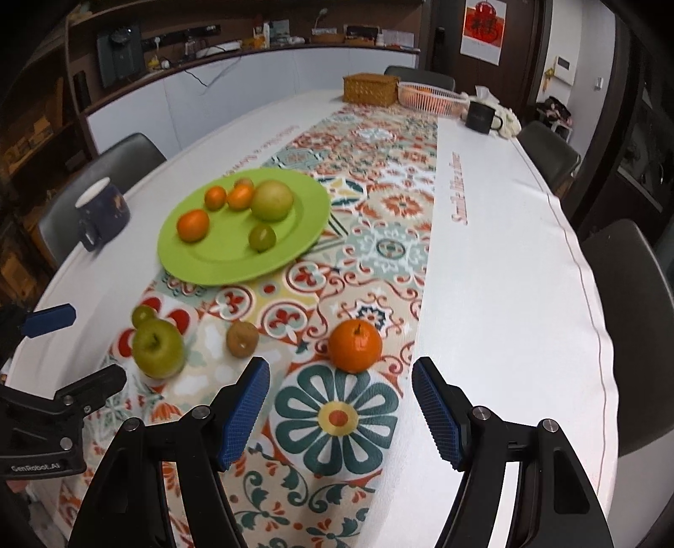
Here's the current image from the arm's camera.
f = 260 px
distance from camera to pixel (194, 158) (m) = 0.450
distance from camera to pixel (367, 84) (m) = 0.631
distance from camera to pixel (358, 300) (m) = 0.238
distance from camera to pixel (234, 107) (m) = 1.094
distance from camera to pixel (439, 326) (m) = 0.223
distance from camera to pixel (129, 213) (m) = 0.320
